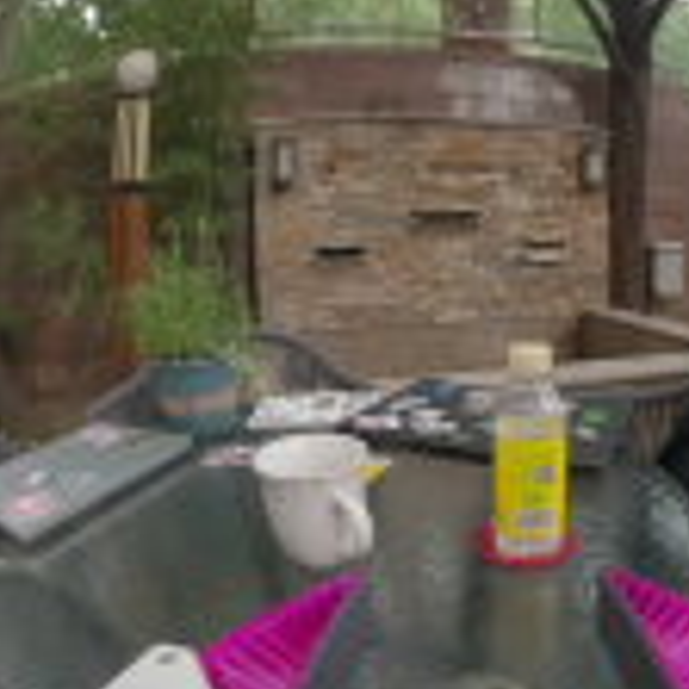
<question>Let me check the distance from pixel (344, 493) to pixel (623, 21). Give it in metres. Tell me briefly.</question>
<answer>From pixel (344, 493) to pixel (623, 21) it is 4.29 metres.</answer>
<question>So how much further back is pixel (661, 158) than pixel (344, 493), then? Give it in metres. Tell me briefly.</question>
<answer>Pixel (661, 158) is more remote from the camera than pixel (344, 493) by 3.18 metres.</answer>
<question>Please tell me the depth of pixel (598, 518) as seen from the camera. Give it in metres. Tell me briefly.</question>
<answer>Pixel (598, 518) sits 0.43 metres from the camera.</answer>
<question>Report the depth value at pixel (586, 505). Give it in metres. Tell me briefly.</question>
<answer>Pixel (586, 505) appears at a camera distance of 0.46 metres.</answer>
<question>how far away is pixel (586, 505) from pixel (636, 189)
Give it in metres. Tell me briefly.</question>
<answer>The distance separating pixel (636, 189) and pixel (586, 505) is roughly 3.94 metres.</answer>
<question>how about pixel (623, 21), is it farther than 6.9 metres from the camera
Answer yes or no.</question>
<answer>no</answer>
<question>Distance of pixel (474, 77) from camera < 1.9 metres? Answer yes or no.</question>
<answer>no</answer>
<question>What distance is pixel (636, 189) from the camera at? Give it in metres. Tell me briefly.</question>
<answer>The camera sees pixel (636, 189) at a depth of 3.60 metres.</answer>
